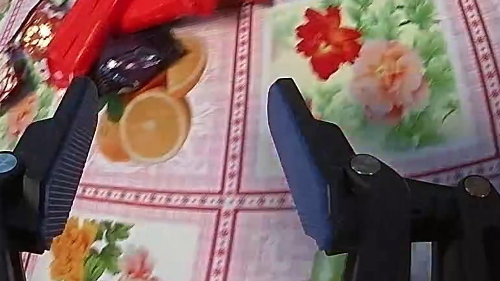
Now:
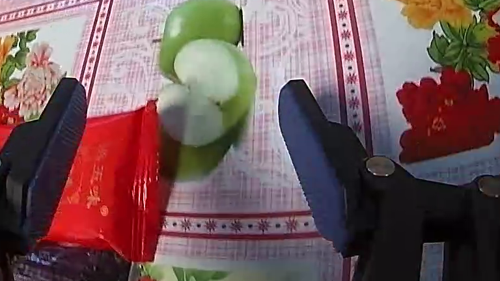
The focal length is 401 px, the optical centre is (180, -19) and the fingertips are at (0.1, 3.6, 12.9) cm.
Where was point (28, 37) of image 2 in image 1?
[118, 232]
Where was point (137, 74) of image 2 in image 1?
out of view
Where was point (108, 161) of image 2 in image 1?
out of view
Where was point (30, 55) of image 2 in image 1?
[125, 259]
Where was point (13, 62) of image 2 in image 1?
[101, 260]
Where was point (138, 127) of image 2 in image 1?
out of view
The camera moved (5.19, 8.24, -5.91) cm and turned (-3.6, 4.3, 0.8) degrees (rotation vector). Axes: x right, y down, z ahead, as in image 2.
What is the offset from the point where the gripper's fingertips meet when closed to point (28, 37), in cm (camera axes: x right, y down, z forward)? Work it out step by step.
In image 1: (118, 232)
Lens distortion: too large to triangulate
Depth ≈ 23.7 cm
Right of the camera ≈ -9.6 cm
Down from the camera ≈ 3.5 cm
Offset = (right, down, depth) − fingertips = (-9.6, 3.5, 23.7) − (0.1, 3.6, 12.9) = (-9.7, -0.1, 10.8) cm
Between the fingers? no
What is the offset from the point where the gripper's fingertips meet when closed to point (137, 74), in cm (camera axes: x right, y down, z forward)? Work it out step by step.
In image 1: out of view, so can't triangulate
Depth ≈ 18.0 cm
Right of the camera = (x − centre x) × depth / focal length = (137 − 180) × 18.0 / 401 = -1.9 cm
Down from the camera = (y − centre y) × depth / focal length = (74 − (-19)) × 18.0 / 401 = 4.2 cm
Offset = (right, down, depth) − fingertips = (-1.9, 4.2, 18.0) − (0.1, 3.6, 12.9) = (-2.0, 0.6, 5.1) cm
Between the fingers? no
